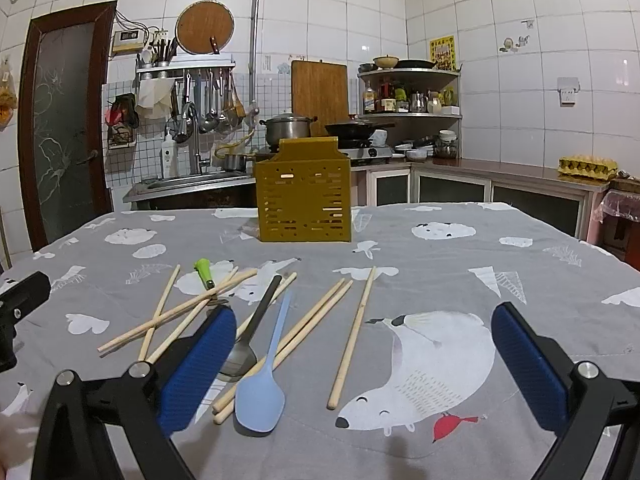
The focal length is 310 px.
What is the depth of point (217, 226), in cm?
55.6
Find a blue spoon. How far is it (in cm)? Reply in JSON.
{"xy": [259, 397], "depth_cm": 17.0}
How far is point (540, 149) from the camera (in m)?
1.649
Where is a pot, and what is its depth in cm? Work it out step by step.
Position in the image: (287, 126)
Endpoints: (265, 135), (316, 117)
Size in the image = √((316 − 265)² + (135 − 117)²) = 54 px
Physical size ≈ 28.6 cm
Distance = focal length × physical size / size in the image = 310 × 28.6 / 54 = 164.2 cm
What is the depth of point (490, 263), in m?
0.384
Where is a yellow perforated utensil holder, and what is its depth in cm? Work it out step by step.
Position in the image: (304, 185)
Endpoints: (256, 190), (349, 188)
Size in the image = √((349 − 256)² + (190 − 188)²) = 93 px
Physical size ≈ 14.9 cm
Distance = focal length × physical size / size in the image = 310 × 14.9 / 93 = 49.7 cm
